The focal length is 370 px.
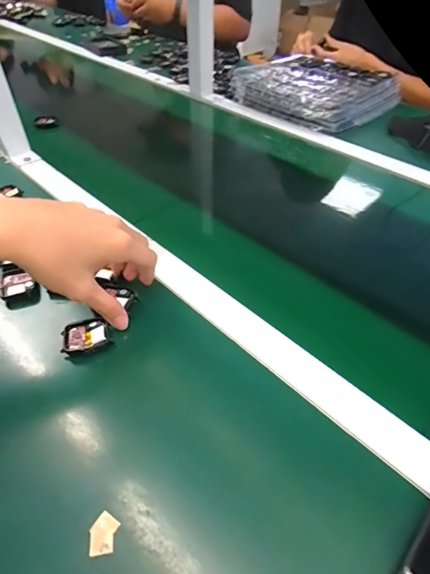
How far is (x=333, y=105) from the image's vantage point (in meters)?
0.70

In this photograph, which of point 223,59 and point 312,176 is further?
point 312,176

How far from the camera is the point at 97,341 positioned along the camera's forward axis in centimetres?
35.9

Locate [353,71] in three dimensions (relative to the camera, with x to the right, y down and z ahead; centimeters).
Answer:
(30.7, -47.7, 82.2)

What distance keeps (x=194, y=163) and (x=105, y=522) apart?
2.975 ft

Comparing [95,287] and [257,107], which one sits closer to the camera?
[95,287]

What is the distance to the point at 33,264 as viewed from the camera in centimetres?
29.6

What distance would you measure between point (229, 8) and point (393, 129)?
0.76 metres

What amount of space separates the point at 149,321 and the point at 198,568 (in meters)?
0.22

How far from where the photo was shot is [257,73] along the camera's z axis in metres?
0.82

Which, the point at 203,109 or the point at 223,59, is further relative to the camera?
the point at 223,59

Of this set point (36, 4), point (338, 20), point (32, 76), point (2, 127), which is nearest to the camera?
point (2, 127)

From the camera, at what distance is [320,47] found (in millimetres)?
955

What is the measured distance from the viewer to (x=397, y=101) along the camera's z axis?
0.83 metres

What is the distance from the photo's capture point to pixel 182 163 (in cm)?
158.7

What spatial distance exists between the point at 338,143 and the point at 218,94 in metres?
0.33

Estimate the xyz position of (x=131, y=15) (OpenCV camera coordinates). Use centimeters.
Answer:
(-28.1, -90.8, 124.2)

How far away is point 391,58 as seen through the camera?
1.03 metres

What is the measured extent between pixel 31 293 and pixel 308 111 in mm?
613

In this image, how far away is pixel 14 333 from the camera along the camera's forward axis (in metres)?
0.38

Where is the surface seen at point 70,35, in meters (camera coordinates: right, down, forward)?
(-0.544, -0.943, 1.392)

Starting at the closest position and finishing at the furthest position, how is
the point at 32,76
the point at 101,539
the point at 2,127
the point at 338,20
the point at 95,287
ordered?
the point at 101,539, the point at 95,287, the point at 2,127, the point at 338,20, the point at 32,76

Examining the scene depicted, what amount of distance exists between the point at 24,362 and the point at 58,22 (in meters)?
1.61
